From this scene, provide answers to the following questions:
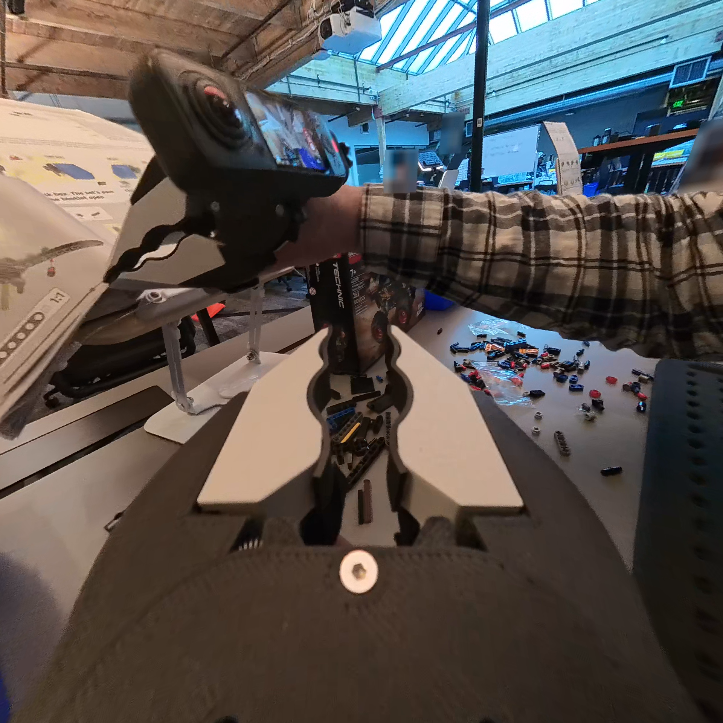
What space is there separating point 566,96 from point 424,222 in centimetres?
704.2

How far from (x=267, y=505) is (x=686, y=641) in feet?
0.763

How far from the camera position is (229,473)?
6.9cm

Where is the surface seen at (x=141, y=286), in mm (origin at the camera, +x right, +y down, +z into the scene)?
(-159, -55, 220)

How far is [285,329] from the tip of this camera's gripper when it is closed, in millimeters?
547

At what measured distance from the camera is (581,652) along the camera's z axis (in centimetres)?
4.1

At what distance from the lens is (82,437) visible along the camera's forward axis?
1.347 feet

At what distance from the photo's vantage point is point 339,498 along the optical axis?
268 mm

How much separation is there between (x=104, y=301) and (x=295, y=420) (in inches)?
10.31

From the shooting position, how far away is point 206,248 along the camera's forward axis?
204 mm

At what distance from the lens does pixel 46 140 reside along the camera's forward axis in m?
0.341

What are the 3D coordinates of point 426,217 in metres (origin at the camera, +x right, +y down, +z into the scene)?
(0.050, -0.112, 0.235)

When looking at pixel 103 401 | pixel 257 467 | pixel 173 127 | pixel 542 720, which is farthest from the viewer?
pixel 103 401

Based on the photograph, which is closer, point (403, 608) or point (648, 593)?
point (403, 608)

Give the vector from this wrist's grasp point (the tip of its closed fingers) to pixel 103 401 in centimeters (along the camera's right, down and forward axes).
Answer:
(-41.5, 8.1, 33.6)

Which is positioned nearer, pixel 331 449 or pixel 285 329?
pixel 331 449

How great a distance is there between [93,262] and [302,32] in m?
5.843

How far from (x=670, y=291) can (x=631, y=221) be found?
61mm

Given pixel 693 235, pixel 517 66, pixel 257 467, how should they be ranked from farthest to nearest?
pixel 517 66 → pixel 693 235 → pixel 257 467

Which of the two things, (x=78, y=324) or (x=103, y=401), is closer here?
(x=78, y=324)

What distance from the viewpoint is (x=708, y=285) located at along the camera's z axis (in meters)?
0.214

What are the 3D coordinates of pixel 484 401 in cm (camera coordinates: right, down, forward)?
(3.6, 1.2, 9.0)

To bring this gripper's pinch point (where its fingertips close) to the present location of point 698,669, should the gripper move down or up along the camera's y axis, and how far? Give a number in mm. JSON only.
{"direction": "down", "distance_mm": 162}

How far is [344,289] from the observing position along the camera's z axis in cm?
39.3

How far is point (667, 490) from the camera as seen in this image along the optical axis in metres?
0.224

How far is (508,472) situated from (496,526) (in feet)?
0.047

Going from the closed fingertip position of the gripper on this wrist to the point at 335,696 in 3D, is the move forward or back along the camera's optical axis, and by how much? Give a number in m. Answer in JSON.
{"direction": "back", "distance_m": 0.114}
